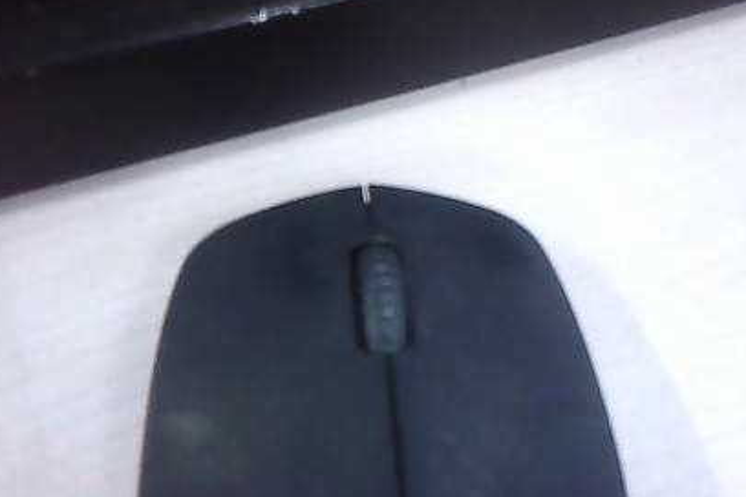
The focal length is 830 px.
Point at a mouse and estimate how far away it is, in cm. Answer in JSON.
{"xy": [384, 492], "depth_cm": 9.2}
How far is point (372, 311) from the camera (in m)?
0.105
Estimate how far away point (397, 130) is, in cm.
15.2
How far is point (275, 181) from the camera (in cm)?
14.4
